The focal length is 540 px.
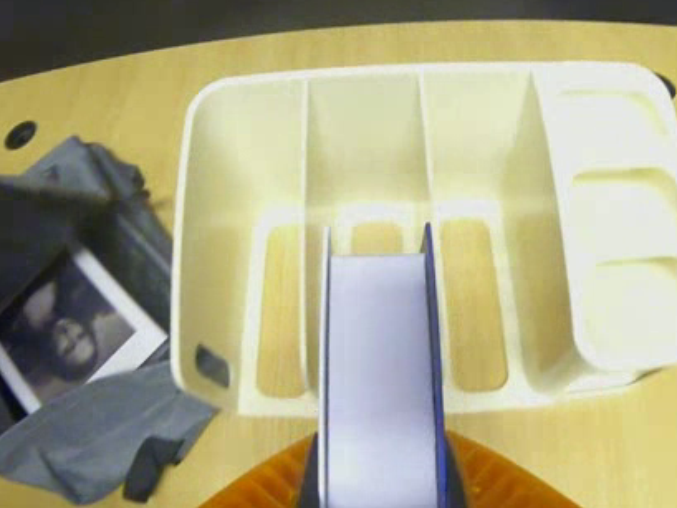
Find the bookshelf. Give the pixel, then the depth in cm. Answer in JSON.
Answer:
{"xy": [623, 214], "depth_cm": 30.6}

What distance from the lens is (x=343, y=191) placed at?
0.482 m

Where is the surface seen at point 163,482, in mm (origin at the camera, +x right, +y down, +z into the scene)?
(-155, 229, 410)

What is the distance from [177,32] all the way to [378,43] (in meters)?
0.266

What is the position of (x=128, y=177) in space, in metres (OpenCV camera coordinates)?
(-0.229, -0.091, 0.540)

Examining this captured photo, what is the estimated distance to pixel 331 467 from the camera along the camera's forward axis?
12.9cm

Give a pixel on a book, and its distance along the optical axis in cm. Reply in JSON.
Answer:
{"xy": [383, 445], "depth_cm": 13.2}

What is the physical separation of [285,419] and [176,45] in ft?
1.821

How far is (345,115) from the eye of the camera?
392 millimetres

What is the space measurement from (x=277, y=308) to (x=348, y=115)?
0.203m

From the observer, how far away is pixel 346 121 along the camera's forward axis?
1.305ft

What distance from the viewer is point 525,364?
41.2 centimetres

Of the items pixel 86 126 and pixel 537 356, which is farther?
pixel 86 126

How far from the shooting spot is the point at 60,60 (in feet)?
2.096

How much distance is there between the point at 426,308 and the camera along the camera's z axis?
154mm

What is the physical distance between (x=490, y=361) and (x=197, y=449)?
0.264 meters

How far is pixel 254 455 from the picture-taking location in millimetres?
416

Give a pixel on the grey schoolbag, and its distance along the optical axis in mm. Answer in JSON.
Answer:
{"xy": [93, 429], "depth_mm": 409}

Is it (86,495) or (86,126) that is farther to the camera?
(86,126)
